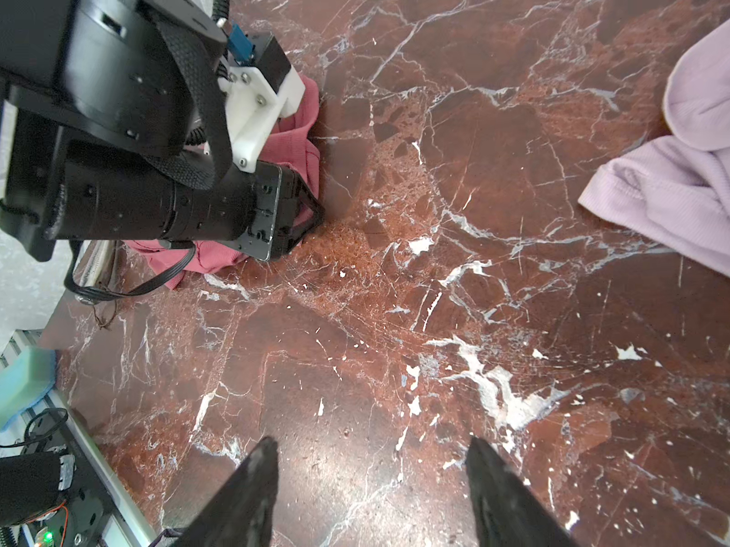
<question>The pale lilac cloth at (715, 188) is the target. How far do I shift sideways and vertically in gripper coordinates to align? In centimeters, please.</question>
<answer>right: 20.6 / up: 4.9</answer>
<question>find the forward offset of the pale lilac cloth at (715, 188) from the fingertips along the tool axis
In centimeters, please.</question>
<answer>11.9</answer>
